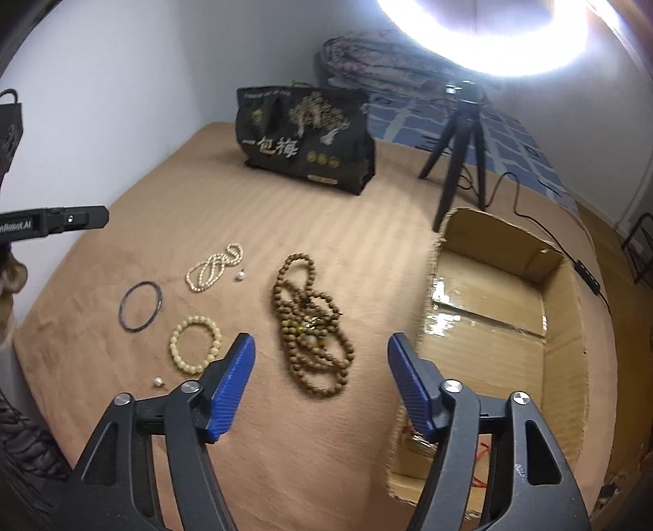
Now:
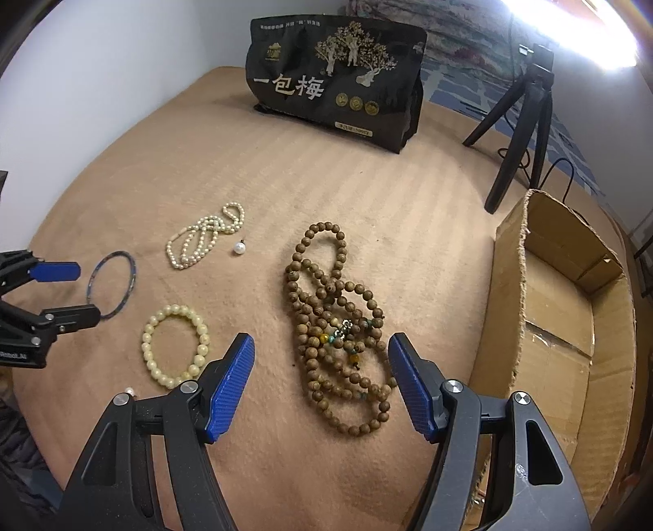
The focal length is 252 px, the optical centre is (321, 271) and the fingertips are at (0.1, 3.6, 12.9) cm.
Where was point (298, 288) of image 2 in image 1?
[281, 298]
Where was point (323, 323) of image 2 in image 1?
[298, 319]
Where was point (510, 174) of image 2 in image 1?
[450, 198]
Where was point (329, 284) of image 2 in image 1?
[301, 294]
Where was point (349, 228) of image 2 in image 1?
[318, 256]
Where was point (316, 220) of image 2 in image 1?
[293, 252]
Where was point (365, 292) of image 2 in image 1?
[327, 297]
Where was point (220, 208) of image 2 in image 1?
[224, 248]
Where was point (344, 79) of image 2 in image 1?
[312, 139]
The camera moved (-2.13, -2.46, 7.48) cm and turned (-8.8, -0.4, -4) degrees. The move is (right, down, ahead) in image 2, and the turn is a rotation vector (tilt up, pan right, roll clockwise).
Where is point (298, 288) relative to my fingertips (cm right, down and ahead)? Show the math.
In image 1: (281, 298)
Lens distortion: small
Corrected for the turn = (281, 298) rotated by (8.8, 0.4, 4) degrees = (283, 256)
Disparity in y = 256 - 288 = -32 px
Pixels from centre = 256 - 271 = -15 px
Depth = (focal length * move down - pixels from centre * move ahead) / disparity = (252 * (-2.46) - (-15) * 7.48) / (-32) = (-619.92 - (-112.2)) / (-32) = -507.72 / (-32) = 15.9 cm
Right of the camera = (x - centre x) * depth / focal length = (298 - 321) * 15.9 / 252 = -1.5 cm
Down from the camera = (y - centre y) * depth / focal length = (288 - 271) * 15.9 / 252 = 1.1 cm
Offset = (right, down, depth) - fingertips = (-1.5, 1.1, 15.9) - (0.1, 3.6, 12.9) = (-1.6, -2.5, 3.0) cm
Between the fingers? no
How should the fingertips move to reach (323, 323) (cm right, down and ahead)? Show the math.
In image 1: (298, 319)
Lens distortion: small
Corrected for the turn = (298, 319) rotated by (8.8, 0.4, 4) degrees = (298, 278)
Disparity in y = 278 - 323 = -45 px
Pixels from centre = 278 - 271 = 7 px
Depth = (focal length * move down - pixels from centre * move ahead) / disparity = (252 * (-2.46) - 7 * 7.48) / (-45) = (-619.92 - 52.36) / (-45) = -672.28 / (-45) = 14.9 cm
Right of the camera = (x - centre x) * depth / focal length = (323 - 321) * 14.9 / 252 = 0.1 cm
Down from the camera = (y - centre y) * depth / focal length = (323 - 271) * 14.9 / 252 = 3.1 cm
Offset = (right, down, depth) - fingertips = (0.1, 3.1, 14.9) - (0.1, 3.6, 12.9) = (0.0, -0.5, 2.0) cm
Between the fingers? no
